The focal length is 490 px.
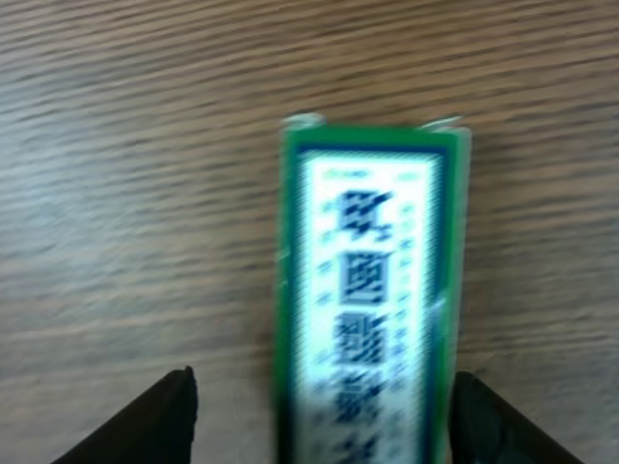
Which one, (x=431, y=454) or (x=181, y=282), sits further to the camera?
(x=181, y=282)

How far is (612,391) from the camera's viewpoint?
0.108m

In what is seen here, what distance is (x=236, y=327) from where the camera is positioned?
117 millimetres

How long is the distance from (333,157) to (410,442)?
1.98 inches

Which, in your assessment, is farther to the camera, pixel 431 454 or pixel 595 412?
pixel 595 412

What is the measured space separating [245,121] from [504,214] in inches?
2.52

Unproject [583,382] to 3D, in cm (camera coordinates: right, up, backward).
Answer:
(6.3, -3.4, -10.9)

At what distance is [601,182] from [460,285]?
39 mm

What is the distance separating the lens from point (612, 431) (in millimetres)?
109

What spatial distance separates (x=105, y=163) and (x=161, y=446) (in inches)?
2.79

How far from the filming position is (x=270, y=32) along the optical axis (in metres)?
0.113

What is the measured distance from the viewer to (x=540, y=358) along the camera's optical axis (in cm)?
11.0

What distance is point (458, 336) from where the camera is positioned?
11.1 cm

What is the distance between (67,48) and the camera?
0.389ft

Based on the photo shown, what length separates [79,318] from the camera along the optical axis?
0.122 meters

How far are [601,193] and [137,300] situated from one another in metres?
0.111

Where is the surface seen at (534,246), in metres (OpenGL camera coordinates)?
(0.051, -0.003, -0.108)

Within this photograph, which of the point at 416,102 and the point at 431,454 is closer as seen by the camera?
the point at 431,454

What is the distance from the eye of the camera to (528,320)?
0.359 feet

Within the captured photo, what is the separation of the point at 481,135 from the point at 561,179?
21mm

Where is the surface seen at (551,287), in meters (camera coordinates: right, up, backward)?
(0.055, -0.013, -0.109)
